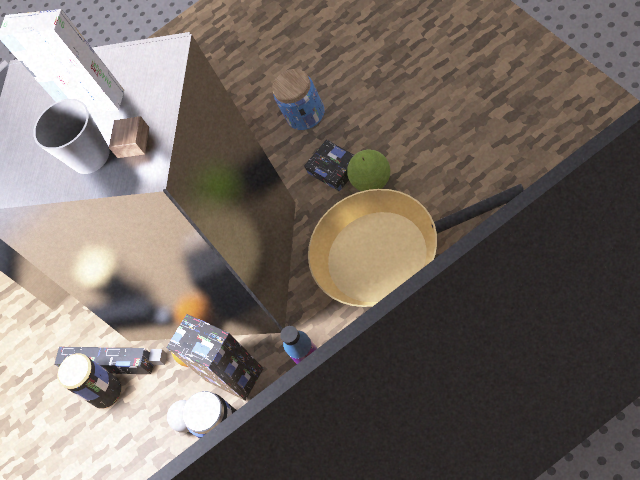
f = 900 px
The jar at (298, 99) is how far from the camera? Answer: 1.77 m
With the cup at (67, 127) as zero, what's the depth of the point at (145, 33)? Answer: 1.86 m
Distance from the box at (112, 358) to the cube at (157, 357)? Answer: 0.08 m
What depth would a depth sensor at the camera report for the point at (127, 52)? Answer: 1.37 m
